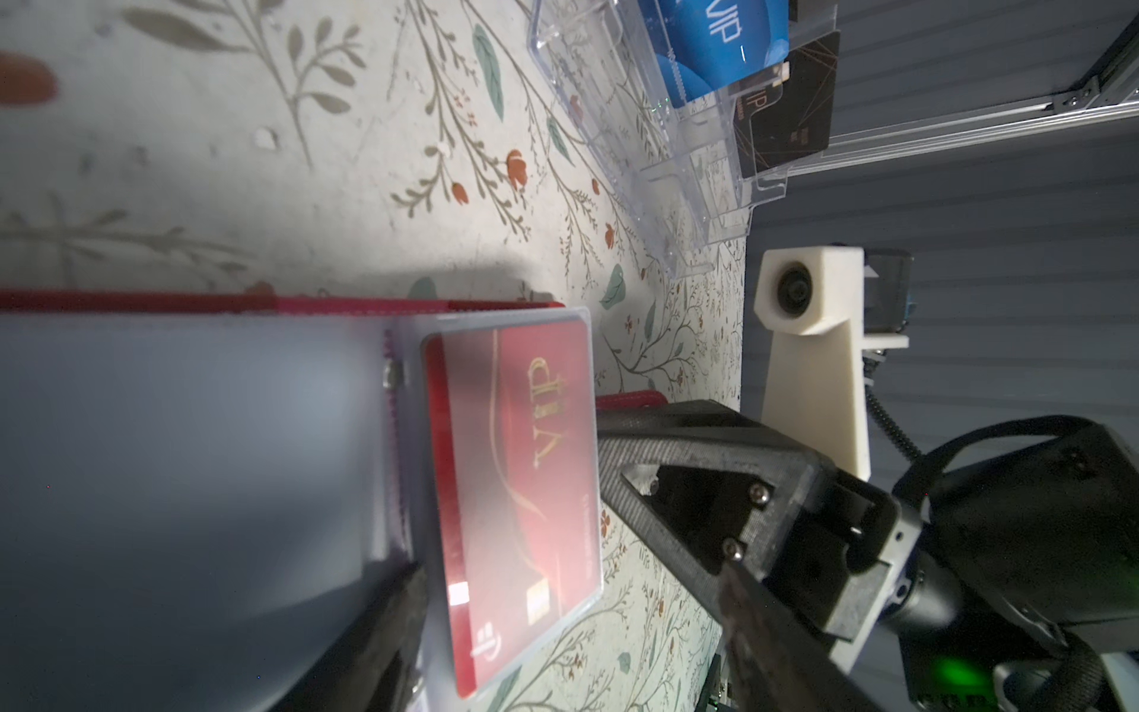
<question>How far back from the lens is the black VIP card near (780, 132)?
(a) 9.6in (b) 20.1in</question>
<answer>a</answer>
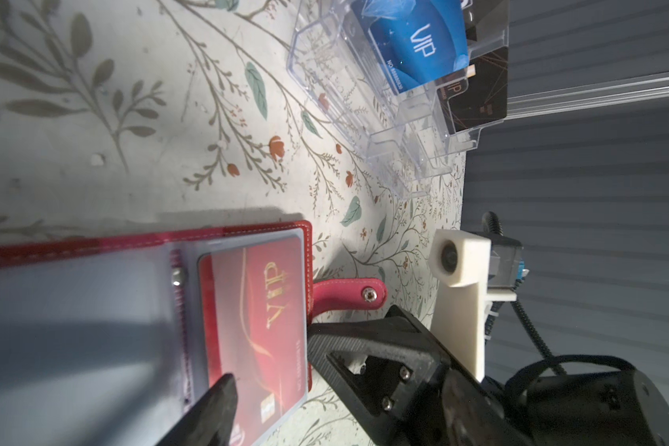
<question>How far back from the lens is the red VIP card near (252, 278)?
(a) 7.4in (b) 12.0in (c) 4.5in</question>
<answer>c</answer>
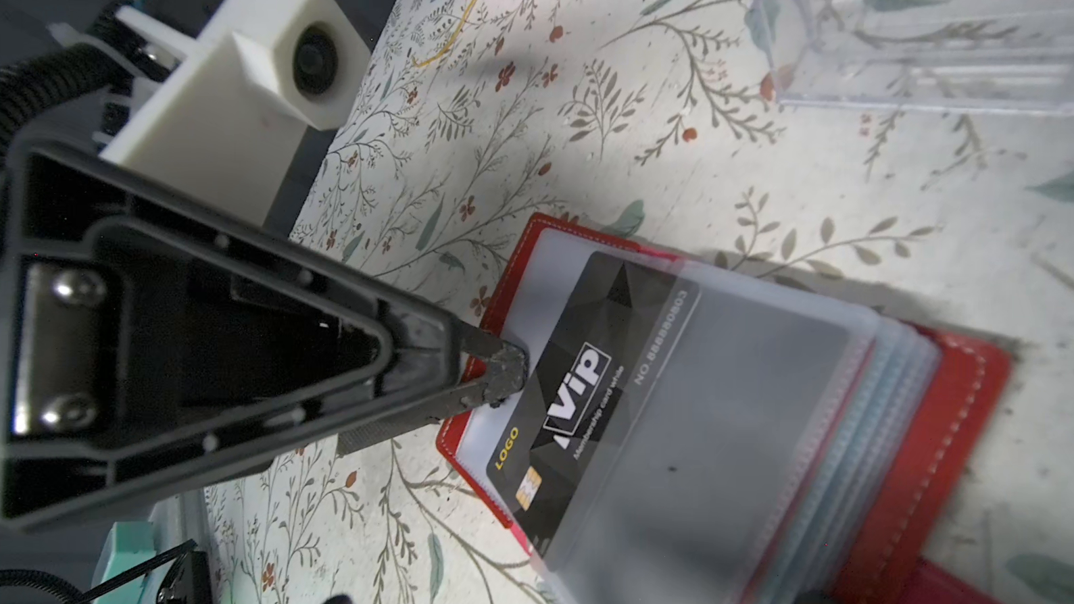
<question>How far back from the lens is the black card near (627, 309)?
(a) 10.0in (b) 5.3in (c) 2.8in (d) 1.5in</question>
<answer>b</answer>
